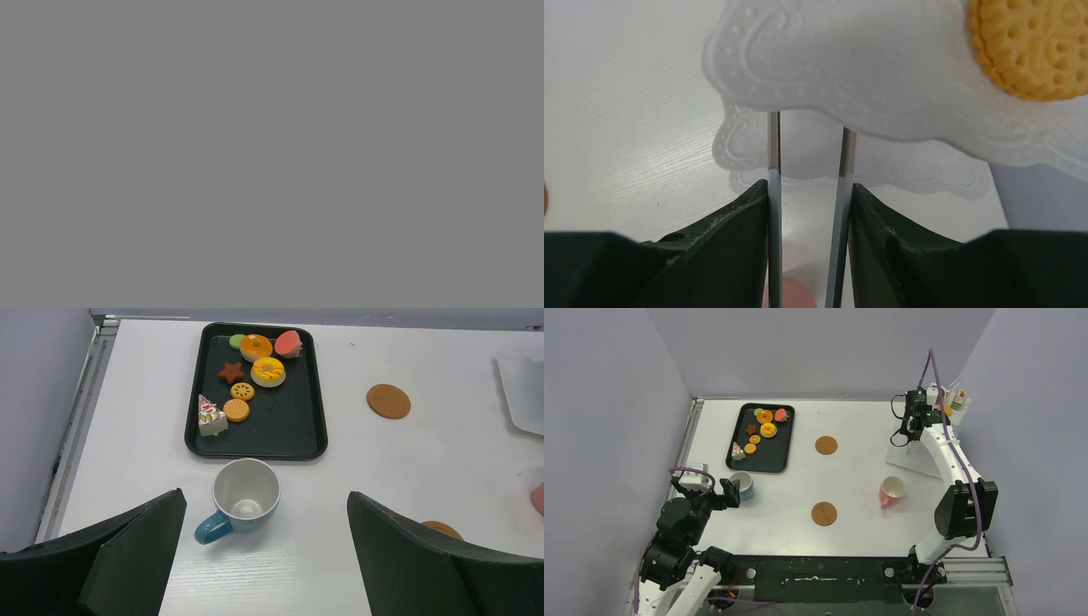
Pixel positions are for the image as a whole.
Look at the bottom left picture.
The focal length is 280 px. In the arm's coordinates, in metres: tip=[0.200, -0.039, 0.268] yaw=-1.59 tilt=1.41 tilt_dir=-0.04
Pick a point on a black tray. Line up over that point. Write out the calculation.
Black tray: pixel (320, 404)
Spot straight below the gripper: (255, 573)
Offset right in the picture ~ 0.106 m
Offset up in the picture ~ 0.296 m
Picture right, in the arm's axes = (cos(yaw), sin(yaw)) = (cos(-1.59), sin(-1.59)) = (-0.019, -1.000)
Picture up, in the arm's axes = (-sin(yaw), cos(yaw)) = (1.000, -0.019)
Move = offset right * picture right + offset up * picture up = 0.106 * (-0.019, -1.000) + 0.296 * (1.000, -0.019) = (0.294, -0.112) m
Target = tip + move = (0.200, -0.039) + (0.294, -0.112) = (0.494, -0.151) m
Distance to move = sqrt(0.294**2 + (-0.112)**2) = 0.315 m
Lined up already (within 0.02 m)? 0.315 >= 0.02, so no
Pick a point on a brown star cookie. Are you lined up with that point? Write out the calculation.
Brown star cookie: pixel (231, 372)
Spot straight below the gripper: (255, 573)
Offset right in the picture ~ -0.063 m
Offset up in the picture ~ 0.366 m
Picture right, in the arm's axes = (cos(yaw), sin(yaw)) = (cos(-1.59), sin(-1.59)) = (-0.019, -1.000)
Picture up, in the arm's axes = (-sin(yaw), cos(yaw)) = (1.000, -0.019)
Move = offset right * picture right + offset up * picture up = -0.063 * (-0.019, -1.000) + 0.366 * (1.000, -0.019) = (0.367, 0.056) m
Target = tip + move = (0.200, -0.039) + (0.367, 0.056) = (0.567, 0.017) m
Distance to move = sqrt(0.367**2 + 0.056**2) = 0.371 m
Lined up (within 0.02 m)? 0.371 >= 0.02, so no
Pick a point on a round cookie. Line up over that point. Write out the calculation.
Round cookie: pixel (236, 409)
Spot straight below the gripper: (255, 573)
Offset right in the picture ~ -0.047 m
Offset up in the picture ~ 0.275 m
Picture right, in the arm's axes = (cos(yaw), sin(yaw)) = (cos(-1.59), sin(-1.59)) = (-0.019, -1.000)
Picture up, in the arm's axes = (-sin(yaw), cos(yaw)) = (1.000, -0.019)
Move = offset right * picture right + offset up * picture up = -0.047 * (-0.019, -1.000) + 0.275 * (1.000, -0.019) = (0.276, 0.042) m
Target = tip + move = (0.200, -0.039) + (0.276, 0.042) = (0.476, 0.003) m
Distance to move = sqrt(0.276**2 + 0.042**2) = 0.279 m
Lined up already (within 0.02 m)? 0.279 >= 0.02, so no
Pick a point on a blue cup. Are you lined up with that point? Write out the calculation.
Blue cup: pixel (245, 494)
Spot straight below the gripper: (255, 573)
Offset right in the picture ~ -0.020 m
Offset up in the picture ~ 0.105 m
Picture right, in the arm's axes = (cos(yaw), sin(yaw)) = (cos(-1.59), sin(-1.59)) = (-0.019, -1.000)
Picture up, in the arm's axes = (-sin(yaw), cos(yaw)) = (1.000, -0.019)
Move = offset right * picture right + offset up * picture up = -0.020 * (-0.019, -1.000) + 0.105 * (1.000, -0.019) = (0.105, 0.018) m
Target = tip + move = (0.200, -0.039) + (0.105, 0.018) = (0.305, -0.021) m
Distance to move = sqrt(0.105**2 + 0.018**2) = 0.107 m
Lined up (within 0.02 m)? 0.107 >= 0.02, so no
